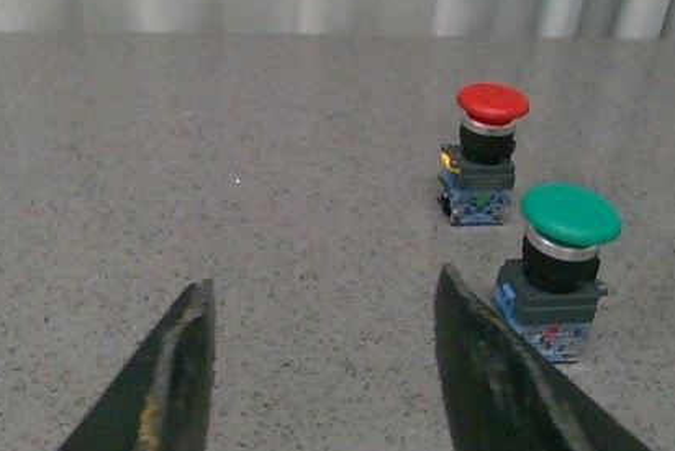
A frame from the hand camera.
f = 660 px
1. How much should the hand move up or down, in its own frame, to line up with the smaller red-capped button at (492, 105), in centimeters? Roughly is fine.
down by 8 cm
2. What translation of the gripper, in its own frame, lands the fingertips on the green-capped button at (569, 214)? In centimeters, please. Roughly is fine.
right by 12 cm, then down by 8 cm, then forward by 13 cm
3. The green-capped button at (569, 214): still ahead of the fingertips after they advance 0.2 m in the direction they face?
no
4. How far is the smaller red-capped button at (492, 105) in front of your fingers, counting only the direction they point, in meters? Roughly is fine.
0.23 m
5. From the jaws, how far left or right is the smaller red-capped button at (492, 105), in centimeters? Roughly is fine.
right by 12 cm
